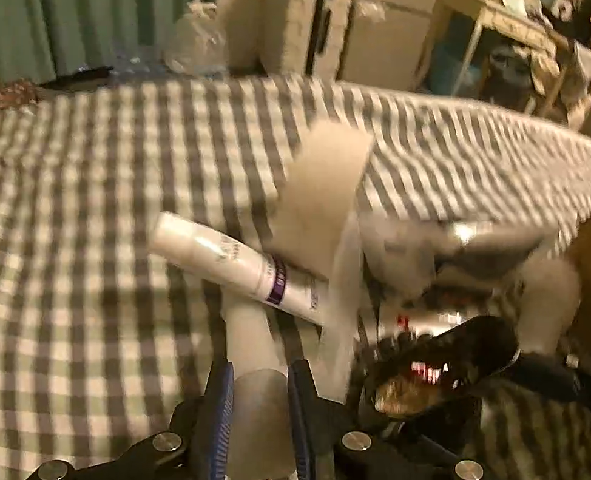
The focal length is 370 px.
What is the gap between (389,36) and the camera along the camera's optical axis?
1439 mm

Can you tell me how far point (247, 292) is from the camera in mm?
160

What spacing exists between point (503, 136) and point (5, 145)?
0.467 meters

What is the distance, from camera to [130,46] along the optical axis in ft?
5.067

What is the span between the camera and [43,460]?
4.63 inches

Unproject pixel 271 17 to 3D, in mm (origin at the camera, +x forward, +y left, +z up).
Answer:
(1424, 79, 972)

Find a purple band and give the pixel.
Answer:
[278, 282]

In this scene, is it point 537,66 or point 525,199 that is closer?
point 525,199

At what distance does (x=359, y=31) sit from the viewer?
1.390 metres

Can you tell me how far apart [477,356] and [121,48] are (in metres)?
1.953

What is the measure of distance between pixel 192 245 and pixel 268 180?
0.105m

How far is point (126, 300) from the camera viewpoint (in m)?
0.179

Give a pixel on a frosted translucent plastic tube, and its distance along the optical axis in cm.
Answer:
[257,411], 12.4 cm

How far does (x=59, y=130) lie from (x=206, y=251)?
0.182 m

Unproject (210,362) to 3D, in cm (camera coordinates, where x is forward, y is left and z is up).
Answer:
(16.9, 4.0, -5.9)

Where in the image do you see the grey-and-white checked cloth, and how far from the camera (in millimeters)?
(30,256), 181 millimeters

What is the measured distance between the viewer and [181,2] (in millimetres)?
1459

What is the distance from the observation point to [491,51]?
138.2 centimetres

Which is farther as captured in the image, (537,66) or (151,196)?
(537,66)

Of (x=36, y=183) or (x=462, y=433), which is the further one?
(x=36, y=183)
